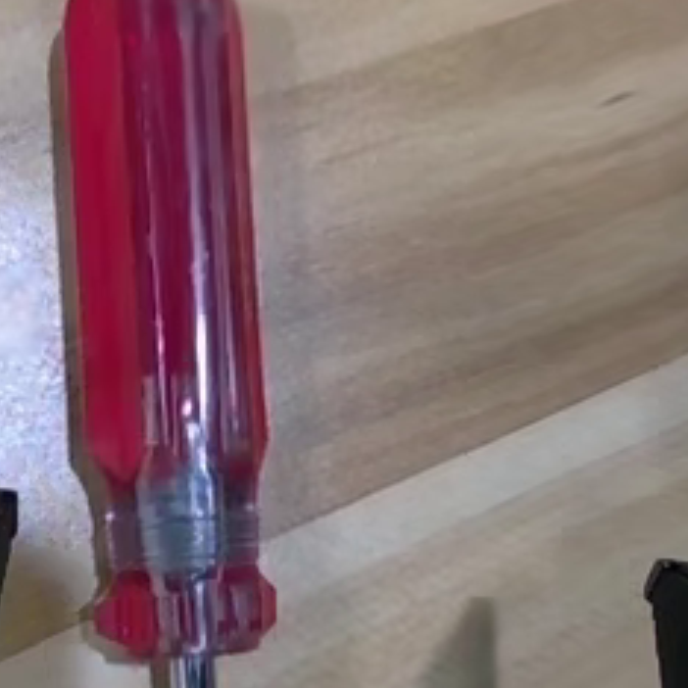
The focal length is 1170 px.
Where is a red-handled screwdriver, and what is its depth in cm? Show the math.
Pixel: (154, 39)
Endpoints: (87, 439), (266, 428)
Span in the image = sqrt((266 - 87)^2 + (439 - 428)^2) = 179 px
True span: about 2.3 cm
Distance from the camera = focal length * true span / span in the image = 1170 * 2.3 / 179 = 15.0 cm
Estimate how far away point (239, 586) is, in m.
0.14
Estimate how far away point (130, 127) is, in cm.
14.2
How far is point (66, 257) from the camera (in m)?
0.16
